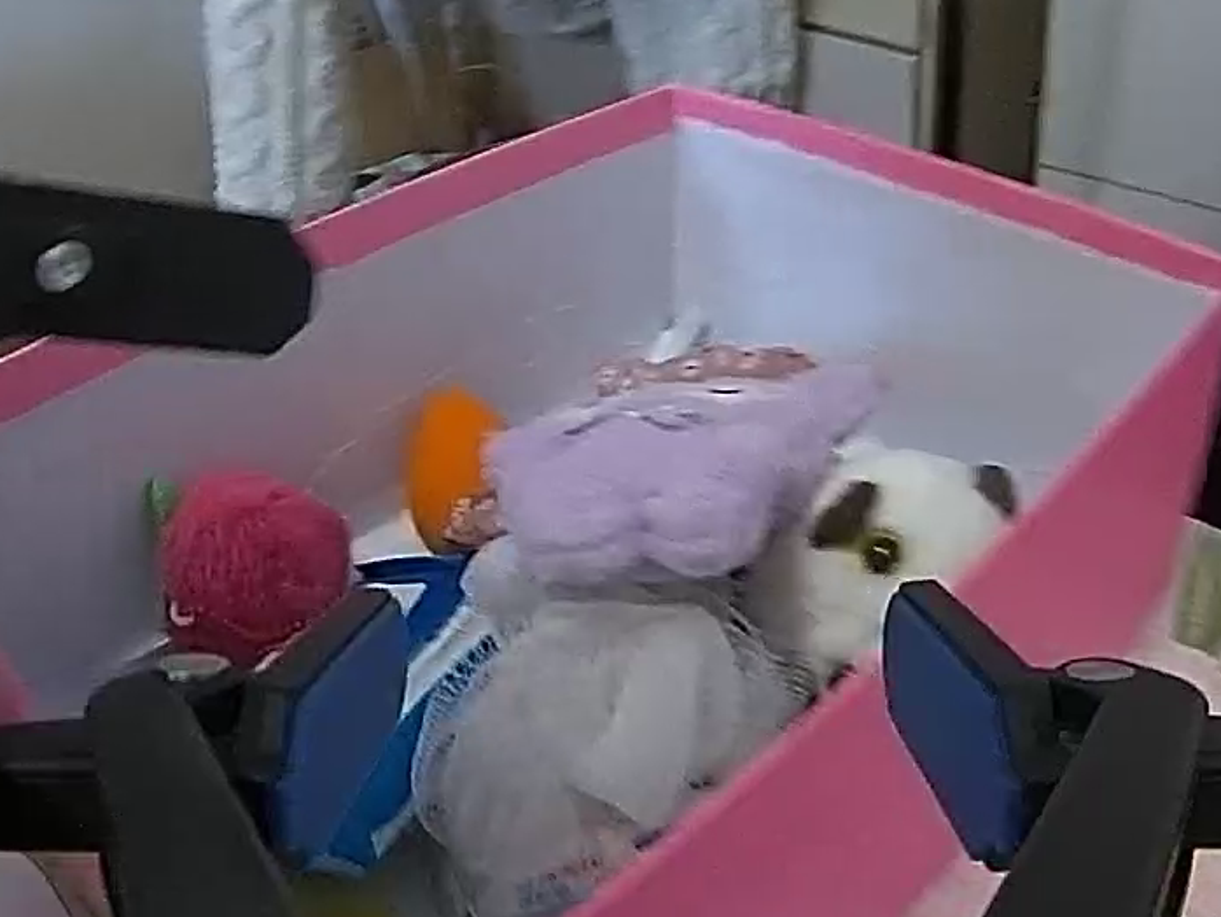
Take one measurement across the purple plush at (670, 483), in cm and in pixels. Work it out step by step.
Physical size ≈ 7.7 cm
Edges: (498, 504), (828, 464)
Size in the image = √((828 − 498)² + (504 − 464)²) = 332 px
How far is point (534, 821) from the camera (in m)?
0.262
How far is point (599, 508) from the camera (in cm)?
25.9
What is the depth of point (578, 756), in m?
0.252
